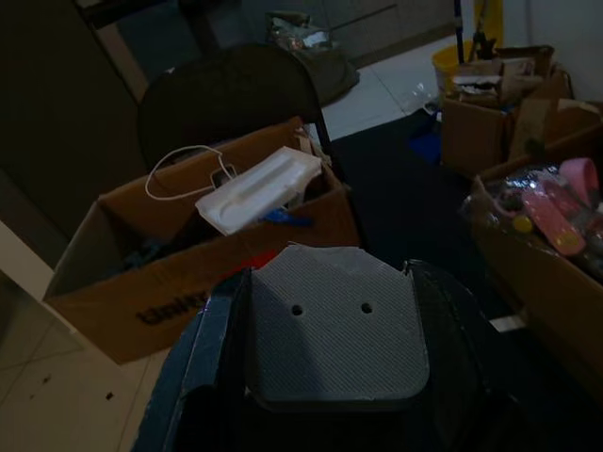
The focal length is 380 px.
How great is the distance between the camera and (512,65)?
3.404ft

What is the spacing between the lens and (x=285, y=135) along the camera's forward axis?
771 millimetres

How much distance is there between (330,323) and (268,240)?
449mm

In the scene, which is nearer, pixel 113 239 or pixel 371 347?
pixel 371 347

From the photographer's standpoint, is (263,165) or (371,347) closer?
(371,347)

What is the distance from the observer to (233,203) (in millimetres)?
593

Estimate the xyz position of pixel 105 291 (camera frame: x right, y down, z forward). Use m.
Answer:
(-0.281, 0.102, 0.557)

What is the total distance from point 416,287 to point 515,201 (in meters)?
0.640

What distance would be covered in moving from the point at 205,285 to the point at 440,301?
0.527 metres

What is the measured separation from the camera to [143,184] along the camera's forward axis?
79.8cm

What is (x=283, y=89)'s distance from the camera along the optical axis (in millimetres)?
768

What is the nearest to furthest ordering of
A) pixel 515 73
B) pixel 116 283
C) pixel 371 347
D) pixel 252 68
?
pixel 371 347 → pixel 116 283 → pixel 252 68 → pixel 515 73

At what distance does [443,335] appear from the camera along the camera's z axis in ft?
0.274

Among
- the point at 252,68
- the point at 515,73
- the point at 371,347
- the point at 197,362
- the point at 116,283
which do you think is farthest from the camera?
the point at 515,73

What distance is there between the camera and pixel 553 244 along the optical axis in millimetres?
585

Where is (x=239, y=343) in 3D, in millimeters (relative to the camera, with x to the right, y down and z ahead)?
(-13, 27, 85)

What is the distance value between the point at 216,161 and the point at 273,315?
2.385ft

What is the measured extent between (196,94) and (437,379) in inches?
32.56

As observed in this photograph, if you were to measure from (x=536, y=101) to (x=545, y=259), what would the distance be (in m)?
0.545

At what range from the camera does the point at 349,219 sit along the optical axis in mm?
542

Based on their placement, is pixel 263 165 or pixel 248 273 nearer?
pixel 248 273

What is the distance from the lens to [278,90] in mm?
770

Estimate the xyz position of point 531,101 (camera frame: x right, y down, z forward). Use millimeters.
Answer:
(585, -303, 966)
